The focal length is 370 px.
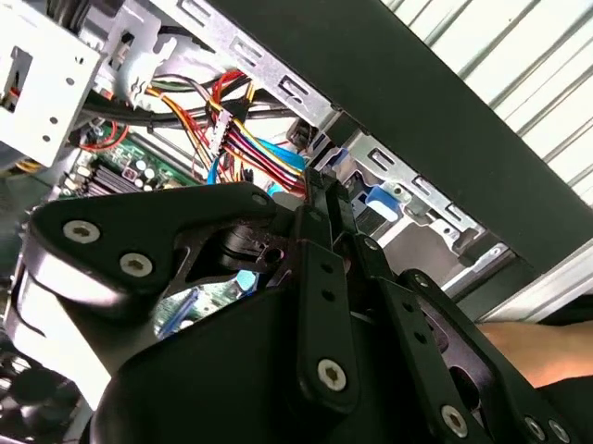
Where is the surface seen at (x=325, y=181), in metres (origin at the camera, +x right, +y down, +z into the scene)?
(0.013, -0.017, 0.158)

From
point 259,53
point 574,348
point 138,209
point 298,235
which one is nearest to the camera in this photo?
point 138,209

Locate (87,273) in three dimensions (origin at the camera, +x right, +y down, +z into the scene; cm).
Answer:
(-3.7, 0.9, 6.4)

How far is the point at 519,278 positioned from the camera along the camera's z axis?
7.16 inches

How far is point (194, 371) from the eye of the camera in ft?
0.202

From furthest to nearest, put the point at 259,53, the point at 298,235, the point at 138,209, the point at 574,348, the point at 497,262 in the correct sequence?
the point at 574,348 > the point at 497,262 > the point at 259,53 > the point at 298,235 > the point at 138,209

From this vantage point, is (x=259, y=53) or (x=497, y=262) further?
(x=497, y=262)

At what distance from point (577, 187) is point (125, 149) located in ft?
1.367

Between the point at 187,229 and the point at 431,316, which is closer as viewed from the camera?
the point at 187,229

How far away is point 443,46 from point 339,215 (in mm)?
221

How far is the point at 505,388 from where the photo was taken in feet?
0.286

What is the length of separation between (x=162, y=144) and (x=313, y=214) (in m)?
0.241

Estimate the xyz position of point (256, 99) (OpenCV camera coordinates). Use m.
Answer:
(-0.025, -0.078, 0.236)

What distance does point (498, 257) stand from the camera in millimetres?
181

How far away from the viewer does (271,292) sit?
8.8 centimetres

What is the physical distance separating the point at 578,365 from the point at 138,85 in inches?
21.22

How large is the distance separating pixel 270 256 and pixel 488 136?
3.97 inches

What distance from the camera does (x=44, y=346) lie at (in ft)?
0.246

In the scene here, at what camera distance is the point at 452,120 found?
14.2 centimetres

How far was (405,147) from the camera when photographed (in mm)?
149

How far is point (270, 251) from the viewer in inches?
4.53

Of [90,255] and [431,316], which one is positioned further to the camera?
[431,316]

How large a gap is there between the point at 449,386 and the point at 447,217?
0.110 meters
